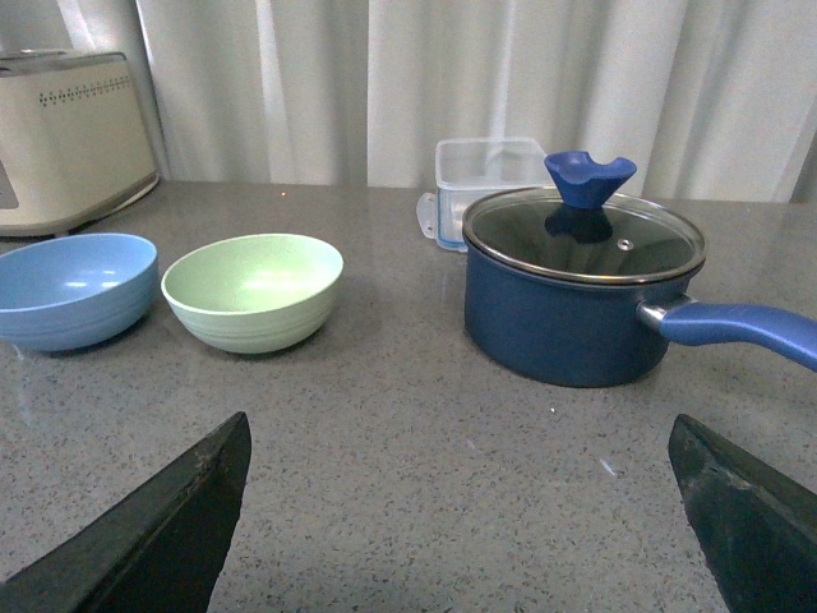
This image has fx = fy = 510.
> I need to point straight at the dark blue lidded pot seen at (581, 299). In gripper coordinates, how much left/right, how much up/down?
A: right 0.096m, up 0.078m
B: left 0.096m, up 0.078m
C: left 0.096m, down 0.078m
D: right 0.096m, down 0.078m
D: right 0.096m, down 0.078m
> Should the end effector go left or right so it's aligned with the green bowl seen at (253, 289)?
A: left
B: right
A: left
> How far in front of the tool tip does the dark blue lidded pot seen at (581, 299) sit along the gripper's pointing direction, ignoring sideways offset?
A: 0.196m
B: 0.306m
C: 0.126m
A: 0.196m
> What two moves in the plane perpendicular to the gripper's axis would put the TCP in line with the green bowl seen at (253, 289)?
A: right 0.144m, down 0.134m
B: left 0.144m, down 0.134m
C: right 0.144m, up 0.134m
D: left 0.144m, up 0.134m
B: left 0.144m, down 0.134m
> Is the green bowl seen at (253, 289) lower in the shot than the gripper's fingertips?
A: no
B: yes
A: no
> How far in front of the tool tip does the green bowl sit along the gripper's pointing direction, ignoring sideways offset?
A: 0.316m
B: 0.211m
A: 0.316m
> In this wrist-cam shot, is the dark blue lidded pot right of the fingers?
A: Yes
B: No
A: Yes
